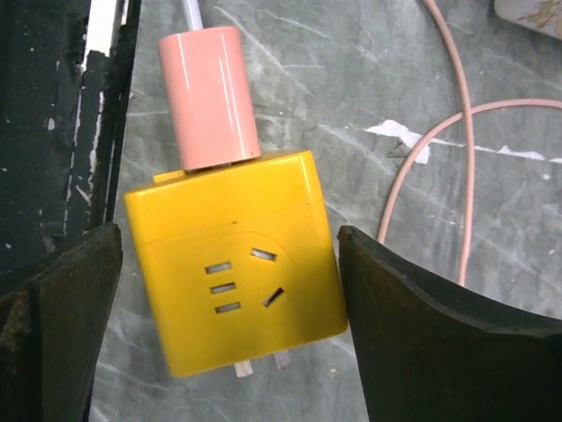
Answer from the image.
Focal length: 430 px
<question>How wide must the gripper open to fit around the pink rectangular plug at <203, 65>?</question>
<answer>1 inch</answer>
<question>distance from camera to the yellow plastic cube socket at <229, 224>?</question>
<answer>5 inches</answer>
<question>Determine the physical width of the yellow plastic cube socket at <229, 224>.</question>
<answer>2 inches</answer>
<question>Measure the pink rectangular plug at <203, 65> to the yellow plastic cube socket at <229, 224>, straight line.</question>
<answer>2 inches</answer>
